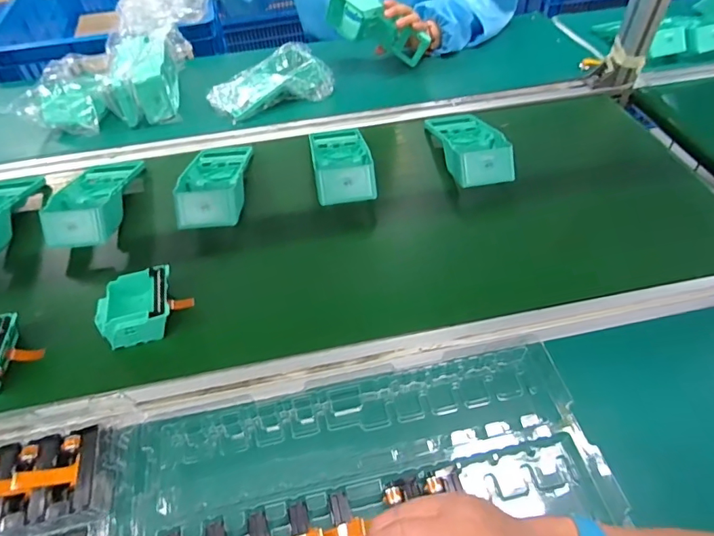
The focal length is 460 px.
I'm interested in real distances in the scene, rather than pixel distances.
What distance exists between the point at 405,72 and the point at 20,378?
807mm

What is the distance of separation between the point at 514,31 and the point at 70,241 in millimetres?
962

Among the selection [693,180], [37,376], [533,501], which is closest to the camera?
[533,501]

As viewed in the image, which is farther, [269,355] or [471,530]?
[269,355]

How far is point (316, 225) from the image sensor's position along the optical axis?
621 millimetres

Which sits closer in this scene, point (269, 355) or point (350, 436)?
point (350, 436)

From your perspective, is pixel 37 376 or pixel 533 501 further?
pixel 37 376

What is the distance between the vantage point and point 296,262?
0.598m

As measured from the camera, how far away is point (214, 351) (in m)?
0.530

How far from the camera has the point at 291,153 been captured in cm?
70.1

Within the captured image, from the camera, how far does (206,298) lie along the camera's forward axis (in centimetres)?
55.4

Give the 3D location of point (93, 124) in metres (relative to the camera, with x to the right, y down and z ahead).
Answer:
(-0.438, -0.238, 0.765)

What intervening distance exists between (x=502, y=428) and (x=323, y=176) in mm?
374

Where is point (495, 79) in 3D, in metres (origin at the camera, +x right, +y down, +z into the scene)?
(0.301, -0.410, 0.996)

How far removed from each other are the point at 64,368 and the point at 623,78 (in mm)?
973

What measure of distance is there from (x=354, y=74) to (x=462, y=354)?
0.677 metres

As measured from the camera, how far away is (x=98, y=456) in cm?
38.6

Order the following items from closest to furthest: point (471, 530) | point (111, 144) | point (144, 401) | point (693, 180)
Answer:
point (471, 530) → point (144, 401) → point (693, 180) → point (111, 144)

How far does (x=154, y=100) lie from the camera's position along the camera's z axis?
77.2 cm

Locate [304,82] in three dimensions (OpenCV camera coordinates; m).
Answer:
(-0.093, -0.327, 0.810)

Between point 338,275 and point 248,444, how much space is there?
0.240m

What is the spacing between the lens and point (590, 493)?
383 mm

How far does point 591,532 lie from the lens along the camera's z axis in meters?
0.288
